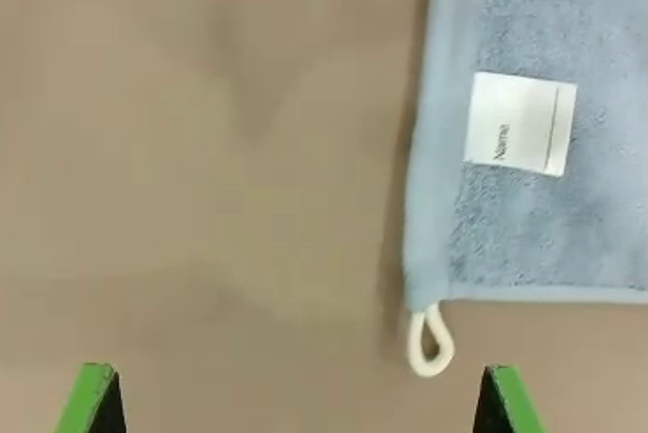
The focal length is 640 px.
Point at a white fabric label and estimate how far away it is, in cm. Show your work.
Position in the image: (519, 123)
Edge pixels: (512, 168), (526, 77)
Apparent size = sqrt((526 - 512)^2 + (168 - 77)^2) = 92 px
True size: about 3.1 cm
Depth = focal length * true size / apparent size = 640 * 3.1 / 92 = 21.6 cm
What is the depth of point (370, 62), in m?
0.199
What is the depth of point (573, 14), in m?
0.197
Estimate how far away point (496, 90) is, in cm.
20.4
